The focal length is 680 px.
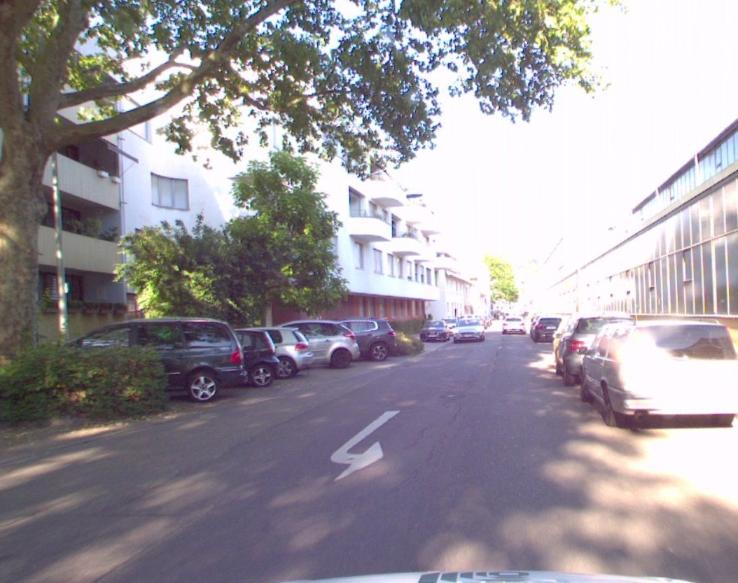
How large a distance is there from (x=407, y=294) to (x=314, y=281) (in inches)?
903

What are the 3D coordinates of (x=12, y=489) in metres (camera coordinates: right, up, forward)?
(-3.49, -1.97, 7.34)

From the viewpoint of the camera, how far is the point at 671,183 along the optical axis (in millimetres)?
42102

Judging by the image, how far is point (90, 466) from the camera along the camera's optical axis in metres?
8.35

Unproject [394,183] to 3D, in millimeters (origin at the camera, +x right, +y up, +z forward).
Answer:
(1972, 6900, 44532)

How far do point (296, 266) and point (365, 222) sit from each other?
22.6 feet

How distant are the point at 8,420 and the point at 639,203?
49.0m

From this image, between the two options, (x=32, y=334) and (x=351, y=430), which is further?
(x=32, y=334)

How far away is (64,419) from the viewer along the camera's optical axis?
1206cm

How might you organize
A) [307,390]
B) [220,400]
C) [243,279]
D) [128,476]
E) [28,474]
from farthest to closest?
[243,279] → [307,390] → [220,400] → [28,474] → [128,476]

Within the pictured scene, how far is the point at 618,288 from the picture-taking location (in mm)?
30803

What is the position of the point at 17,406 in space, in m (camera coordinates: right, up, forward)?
(-5.58, -1.87, 11.93)

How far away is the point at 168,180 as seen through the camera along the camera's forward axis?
119ft

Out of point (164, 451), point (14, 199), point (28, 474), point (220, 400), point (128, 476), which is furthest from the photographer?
point (220, 400)

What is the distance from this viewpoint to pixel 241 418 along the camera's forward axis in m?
11.6

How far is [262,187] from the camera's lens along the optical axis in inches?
1242

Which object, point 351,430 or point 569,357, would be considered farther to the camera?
point 569,357

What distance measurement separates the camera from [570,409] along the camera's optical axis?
10.1 metres

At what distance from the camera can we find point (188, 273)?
25.1m

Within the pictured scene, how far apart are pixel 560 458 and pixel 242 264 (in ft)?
76.0

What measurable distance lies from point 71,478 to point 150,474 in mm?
875

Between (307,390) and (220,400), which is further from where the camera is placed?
(307,390)

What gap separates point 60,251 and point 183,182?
1798 centimetres
